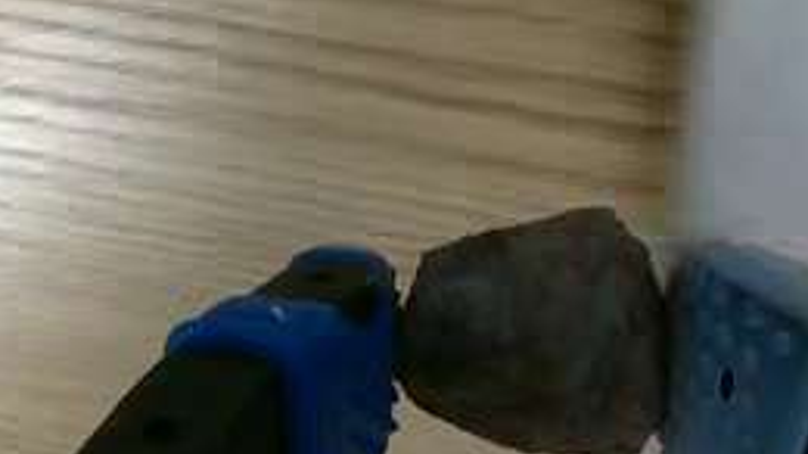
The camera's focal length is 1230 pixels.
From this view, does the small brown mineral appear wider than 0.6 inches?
Yes
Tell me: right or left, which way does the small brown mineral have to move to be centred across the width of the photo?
left
